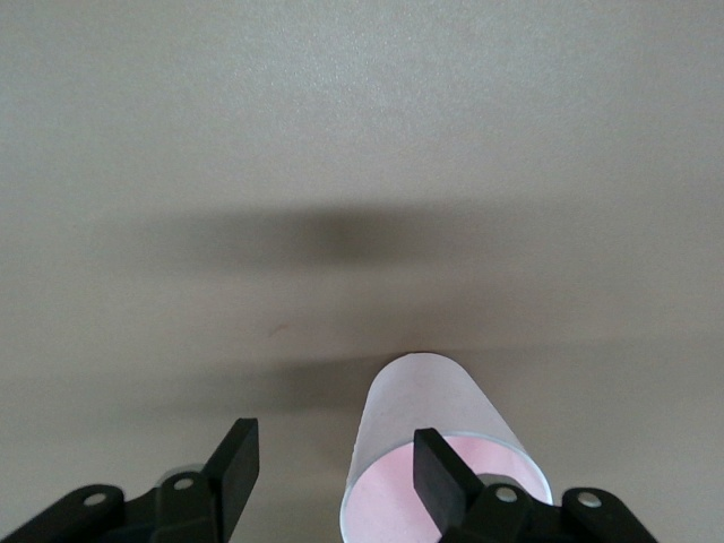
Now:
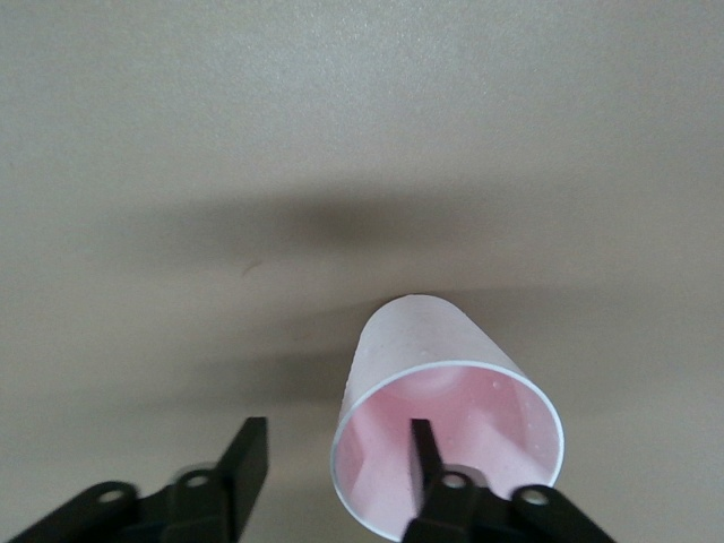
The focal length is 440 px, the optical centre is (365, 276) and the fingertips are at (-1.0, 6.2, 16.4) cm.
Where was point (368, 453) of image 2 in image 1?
[377, 512]
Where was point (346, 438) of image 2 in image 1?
[355, 497]
